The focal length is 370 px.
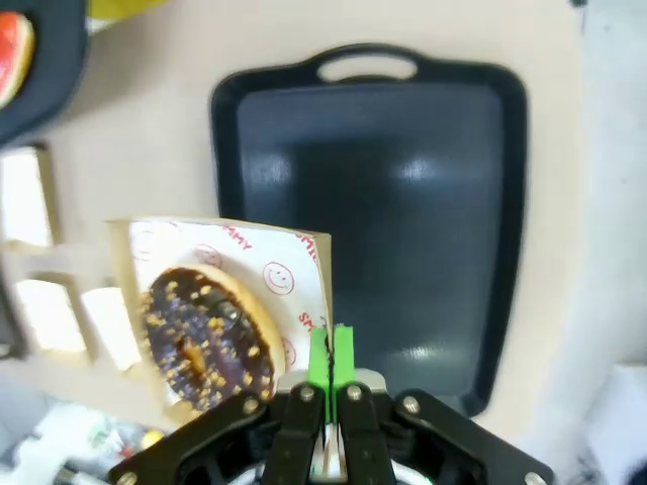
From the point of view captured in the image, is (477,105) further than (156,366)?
Yes

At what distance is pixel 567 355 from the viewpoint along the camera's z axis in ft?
2.892

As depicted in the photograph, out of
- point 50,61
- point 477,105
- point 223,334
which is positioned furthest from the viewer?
point 477,105

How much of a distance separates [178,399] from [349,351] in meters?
0.127

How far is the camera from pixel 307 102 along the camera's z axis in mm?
318

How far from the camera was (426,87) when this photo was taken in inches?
11.78

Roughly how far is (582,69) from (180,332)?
0.409 metres

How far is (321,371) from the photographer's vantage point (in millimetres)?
121

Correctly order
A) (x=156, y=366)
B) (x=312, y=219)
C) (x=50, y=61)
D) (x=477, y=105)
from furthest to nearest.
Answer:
(x=312, y=219), (x=477, y=105), (x=50, y=61), (x=156, y=366)

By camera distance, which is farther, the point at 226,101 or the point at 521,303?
the point at 521,303

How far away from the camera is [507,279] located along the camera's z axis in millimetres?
331

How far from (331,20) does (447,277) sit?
27.5cm

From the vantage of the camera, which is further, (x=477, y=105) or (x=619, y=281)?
(x=619, y=281)

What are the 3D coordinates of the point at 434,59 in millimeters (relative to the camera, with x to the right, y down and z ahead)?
(92, -161, 269)

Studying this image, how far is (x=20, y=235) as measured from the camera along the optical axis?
16.80 inches

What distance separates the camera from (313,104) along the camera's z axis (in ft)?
1.042

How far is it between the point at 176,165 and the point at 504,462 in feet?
1.240

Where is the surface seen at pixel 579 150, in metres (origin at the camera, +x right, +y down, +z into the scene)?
(0.257, -0.102, 0.296)

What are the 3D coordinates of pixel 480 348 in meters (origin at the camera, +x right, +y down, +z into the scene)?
(0.176, 0.110, 0.379)

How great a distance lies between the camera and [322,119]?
321 millimetres

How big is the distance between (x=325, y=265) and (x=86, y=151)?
1.263 feet

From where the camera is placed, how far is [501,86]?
10.97 inches

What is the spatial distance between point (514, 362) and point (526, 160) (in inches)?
9.47
